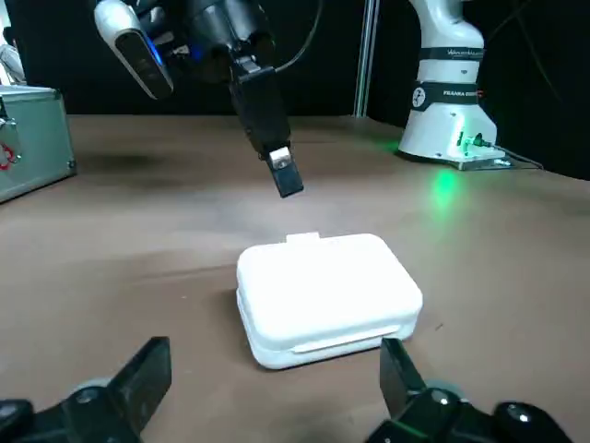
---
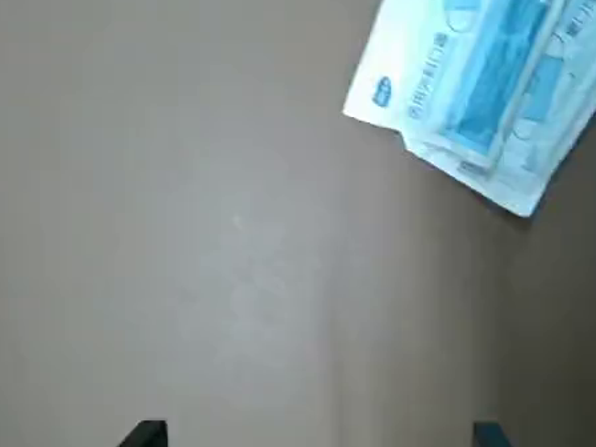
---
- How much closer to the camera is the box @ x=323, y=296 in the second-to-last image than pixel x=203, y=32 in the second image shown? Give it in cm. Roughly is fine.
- 28 cm.
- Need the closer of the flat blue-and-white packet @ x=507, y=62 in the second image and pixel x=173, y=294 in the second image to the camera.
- The flat blue-and-white packet @ x=507, y=62 in the second image.
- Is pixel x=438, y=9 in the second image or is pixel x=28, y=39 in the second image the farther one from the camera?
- Pixel x=28, y=39 in the second image.
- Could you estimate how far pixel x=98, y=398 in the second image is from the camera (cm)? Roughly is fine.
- Around 59 cm.
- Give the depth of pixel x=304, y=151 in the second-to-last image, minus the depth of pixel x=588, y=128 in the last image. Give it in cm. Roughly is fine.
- 28 cm.
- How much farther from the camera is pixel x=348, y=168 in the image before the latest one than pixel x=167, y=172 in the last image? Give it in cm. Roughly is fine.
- 12 cm.
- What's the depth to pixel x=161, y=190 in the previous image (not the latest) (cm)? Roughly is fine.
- Around 48 cm.
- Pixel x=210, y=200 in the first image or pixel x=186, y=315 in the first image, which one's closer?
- Pixel x=186, y=315 in the first image.
